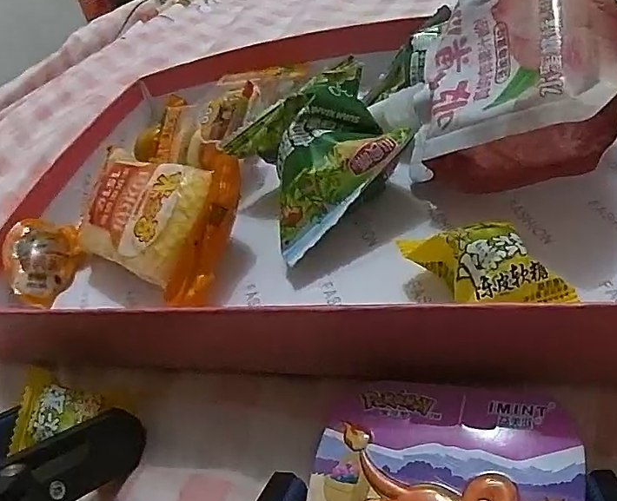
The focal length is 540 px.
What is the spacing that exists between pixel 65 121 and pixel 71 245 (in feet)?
0.778

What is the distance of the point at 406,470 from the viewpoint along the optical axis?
0.102m

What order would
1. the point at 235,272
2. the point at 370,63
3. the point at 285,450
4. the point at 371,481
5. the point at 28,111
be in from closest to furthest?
the point at 371,481, the point at 285,450, the point at 235,272, the point at 370,63, the point at 28,111

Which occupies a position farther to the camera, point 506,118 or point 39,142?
point 39,142

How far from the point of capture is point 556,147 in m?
0.132

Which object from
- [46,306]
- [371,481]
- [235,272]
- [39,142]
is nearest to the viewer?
[371,481]

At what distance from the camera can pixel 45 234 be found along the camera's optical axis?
0.219 m

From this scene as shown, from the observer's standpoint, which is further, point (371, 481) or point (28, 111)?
point (28, 111)

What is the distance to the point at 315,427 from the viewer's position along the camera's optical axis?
5.17 inches

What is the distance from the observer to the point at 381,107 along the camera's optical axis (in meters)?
0.195

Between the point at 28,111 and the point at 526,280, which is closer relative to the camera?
the point at 526,280

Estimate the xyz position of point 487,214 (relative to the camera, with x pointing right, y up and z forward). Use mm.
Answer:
(56, 12, 161)

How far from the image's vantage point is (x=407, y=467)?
10.3cm

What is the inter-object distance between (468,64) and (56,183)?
0.641 feet

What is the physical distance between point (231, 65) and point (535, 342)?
0.228 meters

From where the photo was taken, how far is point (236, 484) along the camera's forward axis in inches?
5.08

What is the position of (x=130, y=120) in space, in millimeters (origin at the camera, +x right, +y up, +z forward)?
(-104, 76, 290)

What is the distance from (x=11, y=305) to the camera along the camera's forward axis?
0.212 m

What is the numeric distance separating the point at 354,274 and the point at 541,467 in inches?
3.24

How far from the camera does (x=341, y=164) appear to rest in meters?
0.165

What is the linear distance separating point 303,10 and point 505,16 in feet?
1.034

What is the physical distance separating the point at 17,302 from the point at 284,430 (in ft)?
0.497

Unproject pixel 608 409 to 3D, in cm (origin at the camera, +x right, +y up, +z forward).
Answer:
(6.8, -3.6, 10.4)
